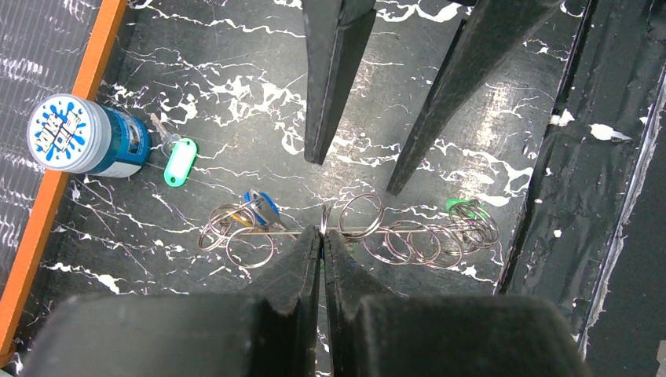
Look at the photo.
For a 10 cm opening, is the can near x=89, y=139 narrow enough? Answer yes or no. Answer: Yes
Determine whether the green-tagged key near x=184, y=152 or the can near x=89, y=139 is closer to the camera. Answer: The can
